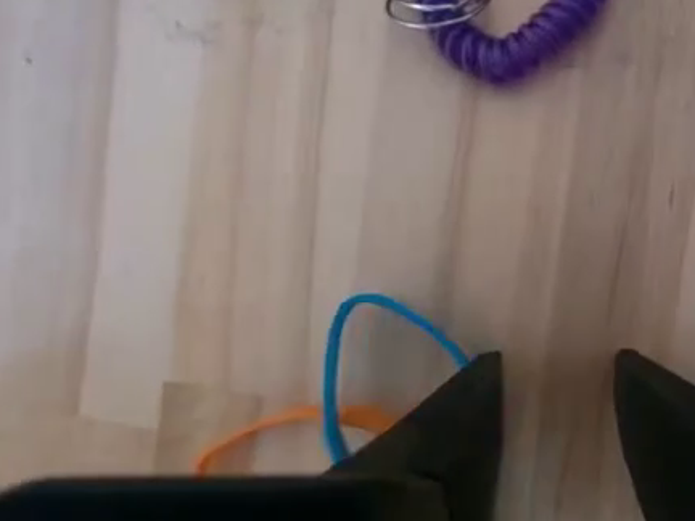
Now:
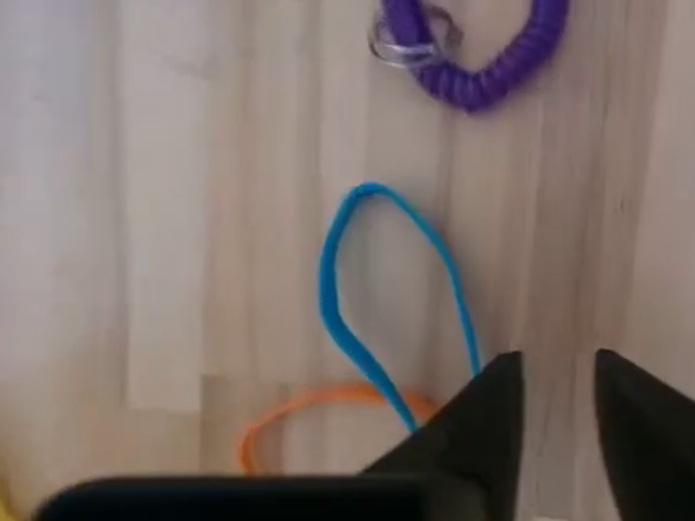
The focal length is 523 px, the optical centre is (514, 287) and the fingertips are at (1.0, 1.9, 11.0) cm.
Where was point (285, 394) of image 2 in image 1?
[258, 411]
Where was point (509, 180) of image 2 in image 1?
[541, 167]
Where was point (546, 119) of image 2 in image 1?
[584, 98]
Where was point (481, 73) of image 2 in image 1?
[510, 37]
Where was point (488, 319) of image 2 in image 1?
[507, 332]
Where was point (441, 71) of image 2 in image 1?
[464, 35]
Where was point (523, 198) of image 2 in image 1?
[552, 190]
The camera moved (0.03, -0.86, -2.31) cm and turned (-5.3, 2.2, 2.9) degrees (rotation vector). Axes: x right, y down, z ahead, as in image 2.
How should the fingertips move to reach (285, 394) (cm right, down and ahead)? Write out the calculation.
Same point in image 1: (258, 411)
Lens distortion: small
Without the rotation = (258, 411) rotated by (5.3, -2.2, -2.9) degrees = (243, 376)
Shift in x = 243 − 285 = -42 px
Pixels from centre = 243 − 514 = -271 px
Depth = (focal length × move right − pixels from centre × move ahead) / shift = (523 × 0.03 − (-271) × (-2.31)) / (-42) = (15.69 − 626.01) / (-42) = -610.32 / (-42) = 14.5 cm
Right of the camera = (x − centre x) × depth / focal length = (285 − 514) × 14.5 / 523 = -6.3 cm
Down from the camera = (y − centre y) × depth / focal length = (394 − 287) × 14.5 / 523 = 3.0 cm
Offset = (right, down, depth) − fingertips = (-6.3, 3.0, 14.5) − (1.0, 1.9, 11.0) = (-7.3, 1.1, 3.5) cm
Would closing now pinch that exact spot? no
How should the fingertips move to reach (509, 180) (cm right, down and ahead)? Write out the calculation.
Same point in image 1: (541, 167)
Lens distortion: small
Without the rotation = (541, 167) rotated by (5.3, -2.2, -2.9) degrees = (514, 114)
Shift in y = 114 − 180 = -66 px
Pixels from centre = 114 − 287 = -173 px
Depth = (focal length × move down − pixels from centre × move ahead) / shift = (523 × (-0.86) − (-173) × (-2.31)) / (-66) = (-449.78 − 399.63) / (-66) = -849.41 / (-66) = 12.9 cm
Right of the camera = (x − centre x) × depth / focal length = (509 − 514) × 12.9 / 523 = -0.1 cm
Down from the camera = (y − centre y) × depth / focal length = (180 − 287) × 12.9 / 523 = -2.6 cm
Offset = (right, down, depth) − fingertips = (-0.1, -2.6, 12.9) − (1.0, 1.9, 11.0) = (-1.1, -4.5, 1.9) cm
Would closing now pinch that exact spot? no
